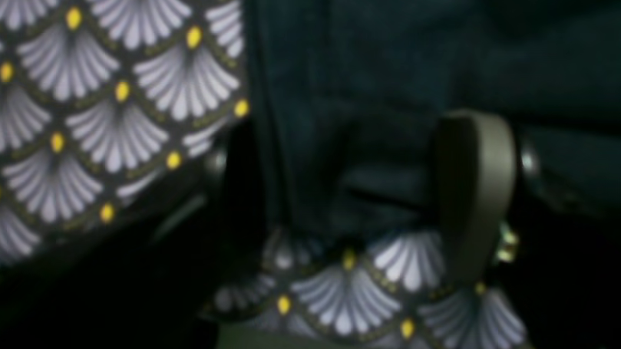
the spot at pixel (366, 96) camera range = 4 inches
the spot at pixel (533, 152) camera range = 3 inches
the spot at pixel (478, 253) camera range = 3 inches
